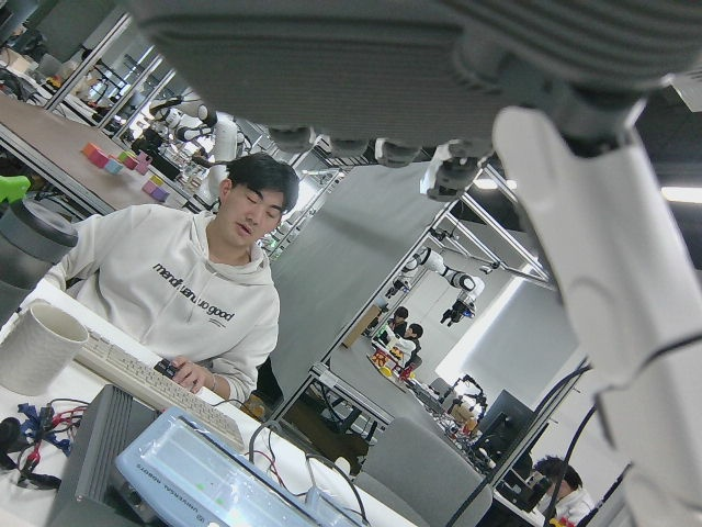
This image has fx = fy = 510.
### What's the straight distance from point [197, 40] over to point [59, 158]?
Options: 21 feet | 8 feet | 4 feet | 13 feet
8 feet

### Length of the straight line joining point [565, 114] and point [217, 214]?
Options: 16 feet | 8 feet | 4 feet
4 feet

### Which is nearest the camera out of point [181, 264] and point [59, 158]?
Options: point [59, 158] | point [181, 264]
point [181, 264]

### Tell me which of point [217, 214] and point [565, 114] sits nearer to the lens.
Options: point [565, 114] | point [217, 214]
point [565, 114]

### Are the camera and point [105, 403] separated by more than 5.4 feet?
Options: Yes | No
No

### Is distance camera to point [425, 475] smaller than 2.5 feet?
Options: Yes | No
No

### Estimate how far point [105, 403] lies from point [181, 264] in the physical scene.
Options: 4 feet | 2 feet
2 feet

